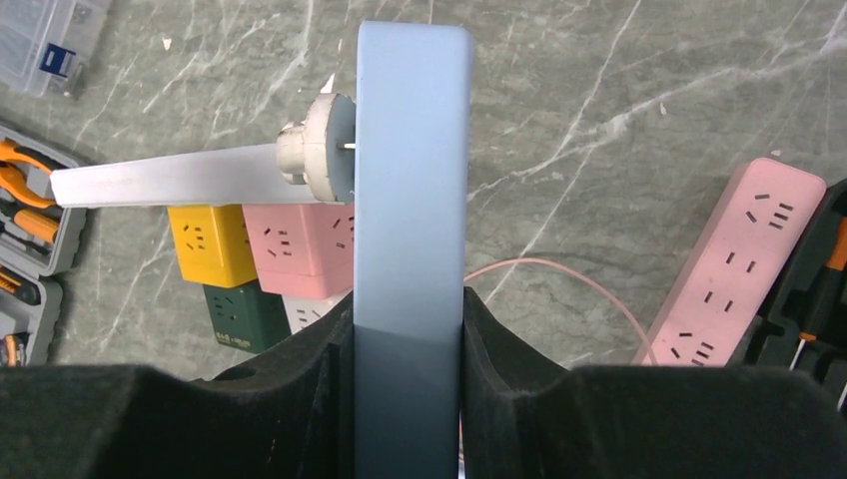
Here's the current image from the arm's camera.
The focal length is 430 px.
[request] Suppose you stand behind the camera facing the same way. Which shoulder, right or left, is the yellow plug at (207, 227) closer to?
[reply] Left
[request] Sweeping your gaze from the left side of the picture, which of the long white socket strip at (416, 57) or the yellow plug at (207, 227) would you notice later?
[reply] The long white socket strip
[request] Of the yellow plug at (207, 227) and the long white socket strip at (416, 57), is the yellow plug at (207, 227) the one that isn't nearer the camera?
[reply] Yes
